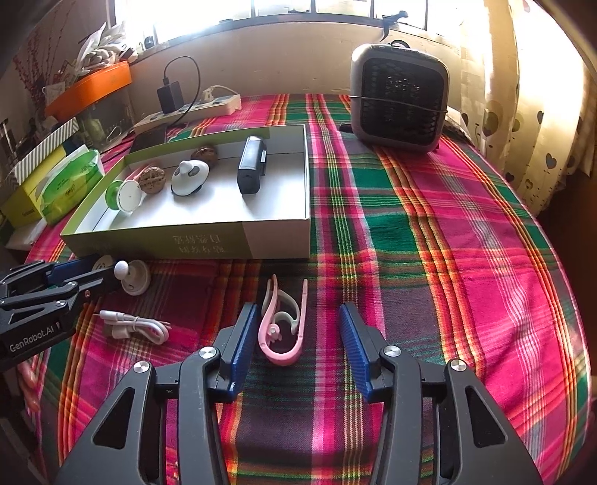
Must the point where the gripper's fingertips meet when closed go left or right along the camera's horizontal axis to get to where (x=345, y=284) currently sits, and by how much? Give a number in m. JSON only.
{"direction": "right", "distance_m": 0.028}

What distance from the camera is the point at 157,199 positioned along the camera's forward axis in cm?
20.3

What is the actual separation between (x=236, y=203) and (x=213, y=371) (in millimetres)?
145

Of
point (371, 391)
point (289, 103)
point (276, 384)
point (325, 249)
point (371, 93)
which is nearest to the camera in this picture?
point (371, 391)

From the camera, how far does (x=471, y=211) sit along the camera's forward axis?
0.580 feet

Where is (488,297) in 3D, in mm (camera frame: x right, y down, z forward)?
(140, 34, 121)

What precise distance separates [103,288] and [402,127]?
0.324 metres

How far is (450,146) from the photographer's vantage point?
275 mm

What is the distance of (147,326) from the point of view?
0.113 m

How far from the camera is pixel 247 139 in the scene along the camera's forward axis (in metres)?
0.222

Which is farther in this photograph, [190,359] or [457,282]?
[457,282]

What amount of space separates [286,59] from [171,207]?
18.56 inches

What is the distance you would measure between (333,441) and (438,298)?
0.347 feet

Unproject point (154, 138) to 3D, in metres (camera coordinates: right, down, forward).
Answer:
(-0.253, -0.198, 0.315)

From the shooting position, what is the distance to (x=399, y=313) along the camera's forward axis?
0.123 m

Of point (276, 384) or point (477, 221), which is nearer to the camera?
point (276, 384)

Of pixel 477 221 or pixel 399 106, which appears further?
pixel 399 106

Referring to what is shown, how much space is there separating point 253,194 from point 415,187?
0.511 feet

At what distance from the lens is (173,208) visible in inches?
7.54

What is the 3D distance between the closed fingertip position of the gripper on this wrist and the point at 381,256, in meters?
0.067

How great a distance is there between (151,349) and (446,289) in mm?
194

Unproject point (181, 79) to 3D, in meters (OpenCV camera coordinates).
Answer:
(-0.304, -0.449, 0.421)

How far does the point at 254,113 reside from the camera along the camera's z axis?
14.19 inches

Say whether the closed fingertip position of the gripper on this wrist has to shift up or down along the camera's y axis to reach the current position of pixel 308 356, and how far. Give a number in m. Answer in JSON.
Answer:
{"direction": "down", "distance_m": 0.019}

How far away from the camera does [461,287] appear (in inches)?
5.09

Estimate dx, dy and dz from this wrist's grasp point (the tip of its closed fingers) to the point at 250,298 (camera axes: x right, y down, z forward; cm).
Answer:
(-2.9, -0.8, 0.5)

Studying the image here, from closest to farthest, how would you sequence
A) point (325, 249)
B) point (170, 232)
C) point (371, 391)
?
point (371, 391) < point (170, 232) < point (325, 249)
